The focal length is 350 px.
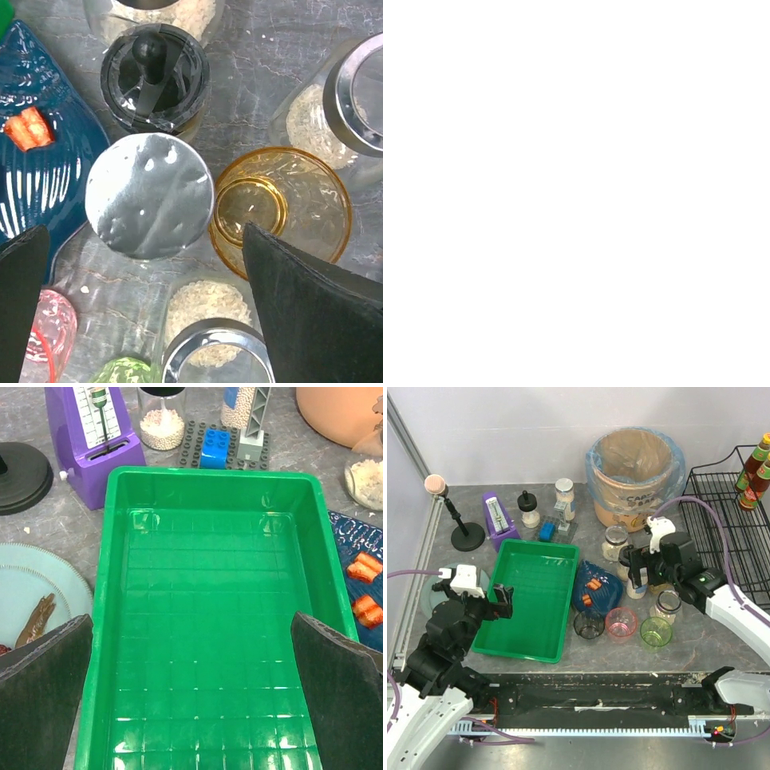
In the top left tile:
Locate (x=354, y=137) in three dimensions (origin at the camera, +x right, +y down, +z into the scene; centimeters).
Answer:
(8.9, -3.0, 20.2)

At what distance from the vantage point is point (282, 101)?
0.306 m

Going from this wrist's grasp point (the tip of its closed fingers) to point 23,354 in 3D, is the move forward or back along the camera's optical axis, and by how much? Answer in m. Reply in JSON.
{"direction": "back", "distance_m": 0.036}

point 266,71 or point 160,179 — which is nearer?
point 160,179

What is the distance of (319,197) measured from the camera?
0.764ft

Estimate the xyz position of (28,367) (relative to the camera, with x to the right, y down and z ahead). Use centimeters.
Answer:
(-14.3, 15.6, 28.7)

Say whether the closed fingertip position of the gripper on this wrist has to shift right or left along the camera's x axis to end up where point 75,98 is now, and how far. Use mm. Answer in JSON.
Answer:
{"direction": "left", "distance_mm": 72}

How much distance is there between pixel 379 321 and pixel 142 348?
0.866ft

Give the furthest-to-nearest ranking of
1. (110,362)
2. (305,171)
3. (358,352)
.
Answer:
(110,362), (305,171), (358,352)

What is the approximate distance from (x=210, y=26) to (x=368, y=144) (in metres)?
0.146

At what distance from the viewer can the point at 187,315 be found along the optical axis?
27.2 centimetres

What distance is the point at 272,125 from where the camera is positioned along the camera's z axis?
0.901 ft

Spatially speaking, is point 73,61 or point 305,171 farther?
point 73,61

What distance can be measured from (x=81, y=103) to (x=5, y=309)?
0.663ft

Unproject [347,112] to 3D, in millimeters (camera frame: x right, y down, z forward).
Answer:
(84, -43, 199)

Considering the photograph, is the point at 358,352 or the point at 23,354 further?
the point at 23,354

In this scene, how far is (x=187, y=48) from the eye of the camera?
191mm

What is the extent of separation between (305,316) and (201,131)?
22.3cm

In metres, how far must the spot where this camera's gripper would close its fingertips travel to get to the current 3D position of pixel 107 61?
0.104

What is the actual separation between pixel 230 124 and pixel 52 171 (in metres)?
0.156

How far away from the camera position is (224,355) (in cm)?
19.1

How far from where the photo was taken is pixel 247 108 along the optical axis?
30.3 cm

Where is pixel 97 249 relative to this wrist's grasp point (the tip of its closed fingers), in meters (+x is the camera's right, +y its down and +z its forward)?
(-0.062, 0.033, 0.145)

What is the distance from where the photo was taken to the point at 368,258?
0.303 metres

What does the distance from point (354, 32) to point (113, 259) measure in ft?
0.923

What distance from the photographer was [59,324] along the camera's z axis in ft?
0.945

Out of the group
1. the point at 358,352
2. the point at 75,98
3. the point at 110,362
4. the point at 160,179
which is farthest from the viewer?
the point at 110,362
